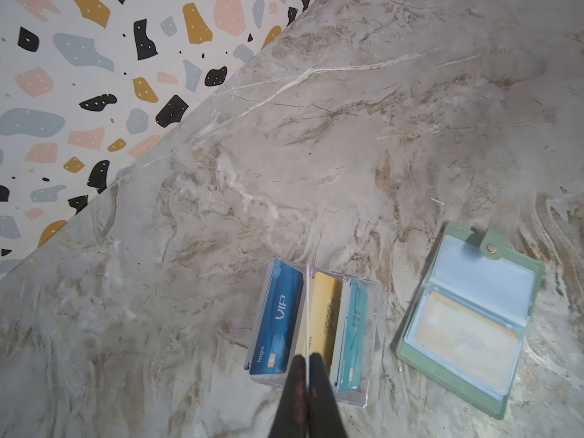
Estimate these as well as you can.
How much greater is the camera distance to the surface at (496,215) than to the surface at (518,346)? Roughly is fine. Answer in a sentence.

The surface at (496,215) is farther from the camera than the surface at (518,346) by 6 cm.

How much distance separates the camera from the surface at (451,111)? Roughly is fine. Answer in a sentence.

The picture puts the surface at (451,111) at a depth of 35 cm.

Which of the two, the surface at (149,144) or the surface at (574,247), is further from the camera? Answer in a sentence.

Looking at the surface at (149,144) and the surface at (574,247), the one further back is the surface at (149,144).

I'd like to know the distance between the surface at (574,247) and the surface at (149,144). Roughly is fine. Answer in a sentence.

The distance separating the surface at (574,247) and the surface at (149,144) is roughly 60 cm.

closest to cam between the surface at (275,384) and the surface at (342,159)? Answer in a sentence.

Measured from the camera, the closer of the surface at (275,384) and the surface at (342,159) is the surface at (275,384).

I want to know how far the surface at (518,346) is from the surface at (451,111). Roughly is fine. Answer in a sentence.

A straight line from the surface at (518,346) to the surface at (451,111) would be 29 cm long.

